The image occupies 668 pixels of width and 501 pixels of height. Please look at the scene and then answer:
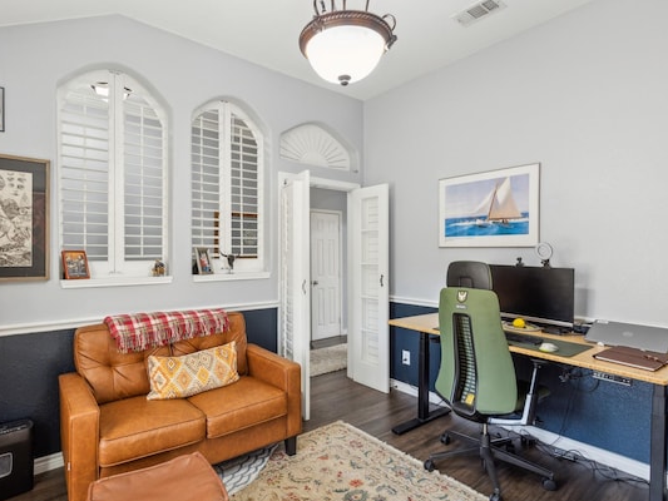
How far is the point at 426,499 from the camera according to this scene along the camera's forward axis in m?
2.25

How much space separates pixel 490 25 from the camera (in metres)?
3.00

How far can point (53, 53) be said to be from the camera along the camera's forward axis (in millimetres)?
2380

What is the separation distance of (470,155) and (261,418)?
2738 mm

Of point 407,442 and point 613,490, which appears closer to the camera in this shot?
point 613,490

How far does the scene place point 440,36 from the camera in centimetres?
312

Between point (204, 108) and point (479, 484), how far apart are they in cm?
341

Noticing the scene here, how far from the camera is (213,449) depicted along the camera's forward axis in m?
2.25

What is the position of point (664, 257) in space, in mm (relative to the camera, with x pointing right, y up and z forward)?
(2032, -40, 2514)

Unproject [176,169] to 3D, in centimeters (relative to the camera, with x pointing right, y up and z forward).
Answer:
(-124, 64, 293)

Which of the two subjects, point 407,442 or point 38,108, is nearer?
point 38,108

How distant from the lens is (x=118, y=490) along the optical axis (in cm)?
156

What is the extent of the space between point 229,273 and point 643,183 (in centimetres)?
303

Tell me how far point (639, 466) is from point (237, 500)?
2.49 meters

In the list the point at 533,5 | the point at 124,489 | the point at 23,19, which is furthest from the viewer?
the point at 533,5

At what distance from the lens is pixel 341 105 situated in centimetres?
416

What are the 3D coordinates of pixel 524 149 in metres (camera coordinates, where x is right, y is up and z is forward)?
(1.50, 0.80, 3.14)

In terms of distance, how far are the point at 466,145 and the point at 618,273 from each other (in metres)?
1.53

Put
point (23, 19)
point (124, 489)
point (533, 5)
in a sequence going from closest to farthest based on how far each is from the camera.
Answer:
1. point (124, 489)
2. point (23, 19)
3. point (533, 5)

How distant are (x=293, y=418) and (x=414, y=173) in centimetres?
255

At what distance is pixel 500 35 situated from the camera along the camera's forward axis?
10.4 feet

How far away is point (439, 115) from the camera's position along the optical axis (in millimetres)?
3699

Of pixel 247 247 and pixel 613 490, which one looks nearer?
pixel 613 490
